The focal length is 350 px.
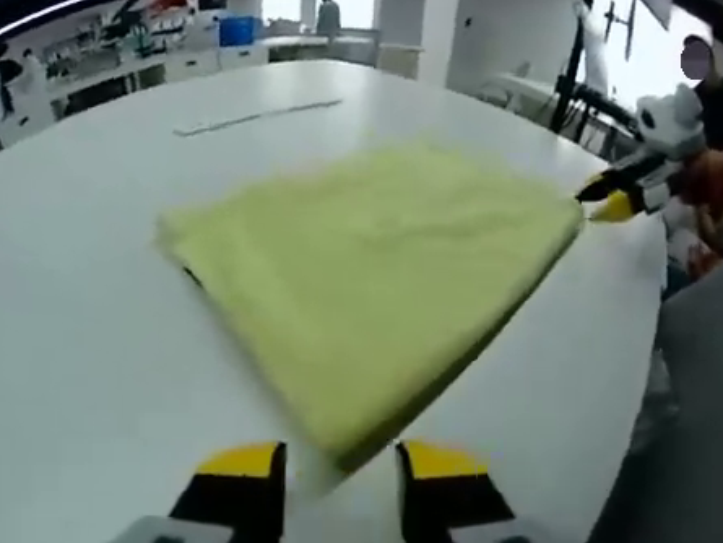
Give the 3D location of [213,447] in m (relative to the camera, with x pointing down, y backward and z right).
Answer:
(0.077, -0.127, -0.065)

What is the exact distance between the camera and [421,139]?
44.9 centimetres

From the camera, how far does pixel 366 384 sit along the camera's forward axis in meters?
0.159

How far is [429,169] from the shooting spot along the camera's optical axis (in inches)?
14.18

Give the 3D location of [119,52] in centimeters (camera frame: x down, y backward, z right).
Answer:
(-229.8, -227.5, -233.7)

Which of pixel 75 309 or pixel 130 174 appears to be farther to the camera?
pixel 130 174

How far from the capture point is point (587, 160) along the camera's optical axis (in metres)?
0.571

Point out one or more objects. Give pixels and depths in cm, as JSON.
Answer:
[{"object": "blue bin", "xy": [238, 30], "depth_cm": 202.4}]

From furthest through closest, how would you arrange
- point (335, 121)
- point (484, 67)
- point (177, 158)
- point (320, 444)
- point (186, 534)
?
point (484, 67) → point (335, 121) → point (177, 158) → point (320, 444) → point (186, 534)

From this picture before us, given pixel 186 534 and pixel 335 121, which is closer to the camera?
pixel 186 534

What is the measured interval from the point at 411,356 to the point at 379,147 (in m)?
0.302

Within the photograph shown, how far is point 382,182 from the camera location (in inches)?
12.71

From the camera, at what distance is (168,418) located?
133 millimetres

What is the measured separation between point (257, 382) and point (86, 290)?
0.154m

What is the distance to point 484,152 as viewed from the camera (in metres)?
0.453

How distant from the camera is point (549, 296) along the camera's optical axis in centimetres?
22.9

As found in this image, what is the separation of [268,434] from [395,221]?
0.186 m

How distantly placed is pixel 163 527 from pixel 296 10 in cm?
652.9
